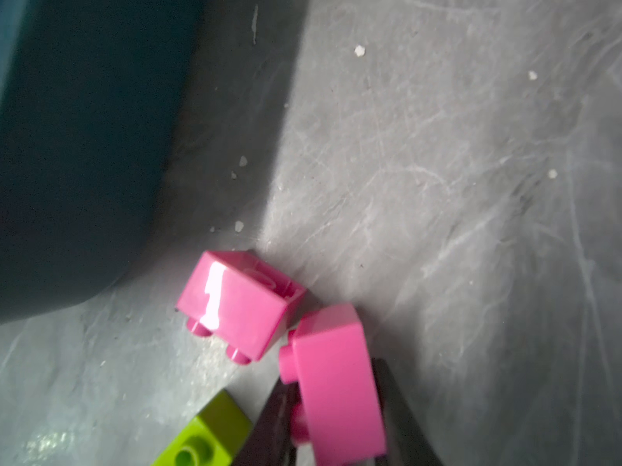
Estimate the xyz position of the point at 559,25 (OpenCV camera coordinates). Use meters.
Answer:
(0.106, -0.083, 0.100)

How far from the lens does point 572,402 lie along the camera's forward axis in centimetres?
9.2

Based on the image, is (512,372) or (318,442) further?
(512,372)

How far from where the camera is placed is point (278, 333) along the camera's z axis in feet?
0.305

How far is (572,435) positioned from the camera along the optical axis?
9.2 cm

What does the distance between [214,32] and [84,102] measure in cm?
7.8

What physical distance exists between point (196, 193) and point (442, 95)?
116 mm

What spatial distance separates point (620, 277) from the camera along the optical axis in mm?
91

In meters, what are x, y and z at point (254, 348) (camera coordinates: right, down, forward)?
(-0.017, 0.033, 0.082)

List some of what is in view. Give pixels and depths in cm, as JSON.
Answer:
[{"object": "glossy studded pink brick", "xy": [335, 387], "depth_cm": 7.0}, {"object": "green brick", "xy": [204, 440], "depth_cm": 9.6}]

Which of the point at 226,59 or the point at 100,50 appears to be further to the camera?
the point at 226,59

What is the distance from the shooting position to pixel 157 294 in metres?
0.123

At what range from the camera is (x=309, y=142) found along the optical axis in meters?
0.115

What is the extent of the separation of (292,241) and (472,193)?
0.252 ft

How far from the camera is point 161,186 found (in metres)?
0.125

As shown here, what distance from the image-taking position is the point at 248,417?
113mm

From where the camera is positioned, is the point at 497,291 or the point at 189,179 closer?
the point at 497,291

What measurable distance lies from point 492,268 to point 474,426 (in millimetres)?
57
